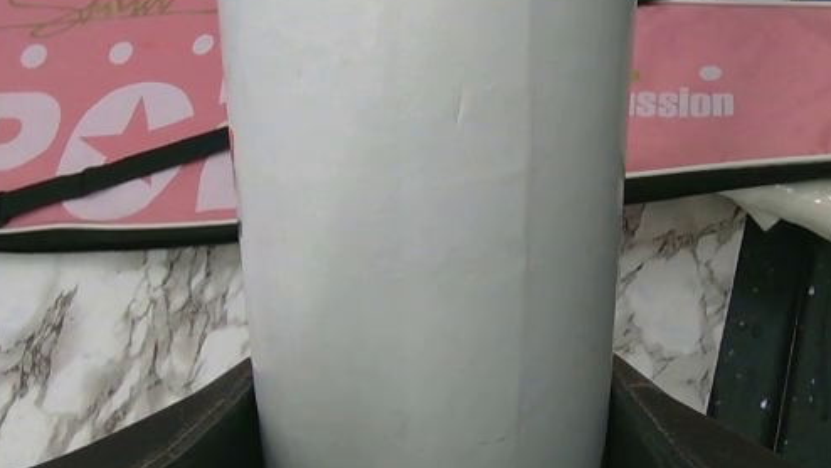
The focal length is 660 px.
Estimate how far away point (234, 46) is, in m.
0.085
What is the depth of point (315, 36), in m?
0.077
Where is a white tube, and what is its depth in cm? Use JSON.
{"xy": [428, 19], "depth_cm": 7.4}
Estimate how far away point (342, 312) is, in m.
0.085
